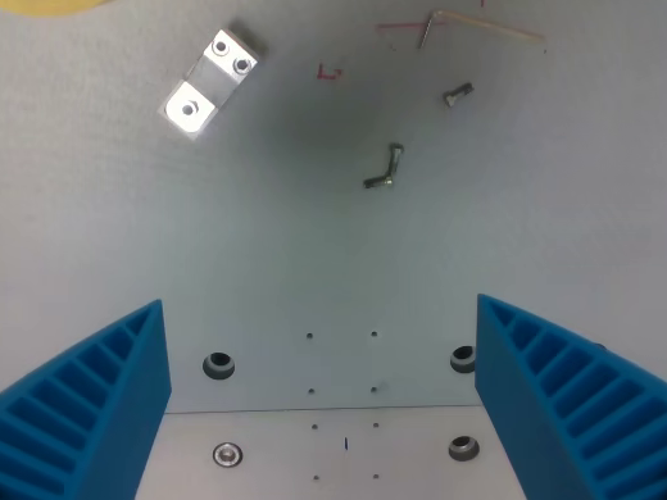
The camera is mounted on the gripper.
Where in the image can you see the table? Answer in JSON.
=> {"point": [285, 254]}
At which pixel can you see a small shiny metal bracket, and how far away, in cm? Answer in JSON.
=> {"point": [209, 82], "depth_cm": 28.4}
In this picture, how far from the camera is the point at (216, 471)? Give it in cm. Answer in JSON.
=> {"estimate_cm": 36.6}
Please compute the straight-line distance between the point at (287, 313) and the point at (429, 299). Give it in cm. Answer in JSON.
=> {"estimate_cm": 6.1}
